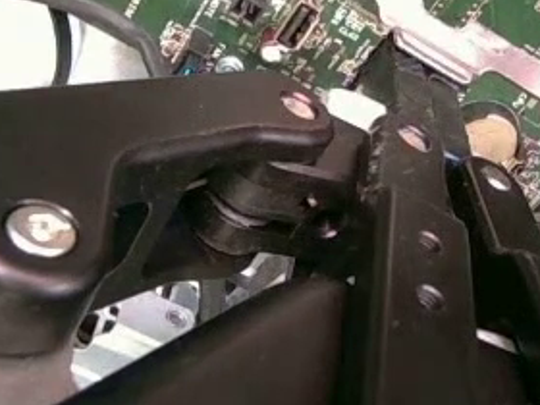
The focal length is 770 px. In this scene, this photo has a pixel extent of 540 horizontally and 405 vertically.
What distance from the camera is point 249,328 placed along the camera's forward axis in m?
0.077

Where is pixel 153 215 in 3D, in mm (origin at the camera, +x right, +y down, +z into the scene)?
(-15, 1, 100)

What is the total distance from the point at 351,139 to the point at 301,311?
0.158 feet

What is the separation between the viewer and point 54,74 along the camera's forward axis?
0.220 meters

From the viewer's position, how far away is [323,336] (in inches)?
3.15

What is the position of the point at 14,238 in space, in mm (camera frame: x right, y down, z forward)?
(-23, 3, 71)

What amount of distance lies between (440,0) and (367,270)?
0.415ft

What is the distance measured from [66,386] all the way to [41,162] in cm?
2.3

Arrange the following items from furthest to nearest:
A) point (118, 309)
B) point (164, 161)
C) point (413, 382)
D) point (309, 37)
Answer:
point (309, 37), point (118, 309), point (164, 161), point (413, 382)

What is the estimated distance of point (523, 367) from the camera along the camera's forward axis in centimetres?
8.8

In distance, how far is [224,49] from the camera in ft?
0.681

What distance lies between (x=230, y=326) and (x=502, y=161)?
0.514 feet

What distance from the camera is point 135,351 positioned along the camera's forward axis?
0.526 ft

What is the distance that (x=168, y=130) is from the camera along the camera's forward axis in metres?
0.095

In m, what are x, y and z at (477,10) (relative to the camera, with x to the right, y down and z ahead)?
(0.054, -0.050, 0.194)

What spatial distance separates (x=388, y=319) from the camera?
7.7cm

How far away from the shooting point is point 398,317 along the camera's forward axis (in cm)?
7.8

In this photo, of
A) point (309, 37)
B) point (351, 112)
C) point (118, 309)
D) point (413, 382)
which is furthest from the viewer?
point (309, 37)

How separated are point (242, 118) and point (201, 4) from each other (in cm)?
10.5

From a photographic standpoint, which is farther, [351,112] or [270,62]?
[270,62]

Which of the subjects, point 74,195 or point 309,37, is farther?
point 309,37

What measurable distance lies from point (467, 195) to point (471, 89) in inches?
3.90

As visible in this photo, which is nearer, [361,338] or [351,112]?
[361,338]
